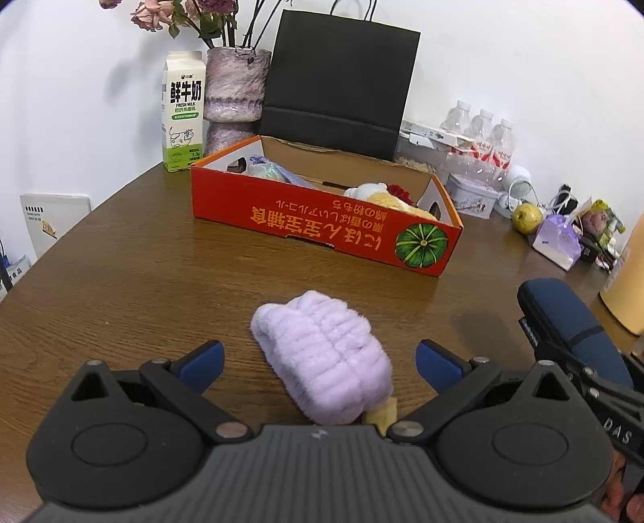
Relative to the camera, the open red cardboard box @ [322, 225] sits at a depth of 33.3 centimeters.
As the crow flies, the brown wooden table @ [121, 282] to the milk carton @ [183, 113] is 35.3 centimeters.
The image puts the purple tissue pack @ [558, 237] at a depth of 44.9 centimeters.
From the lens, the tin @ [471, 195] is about 53.8 centimeters away.
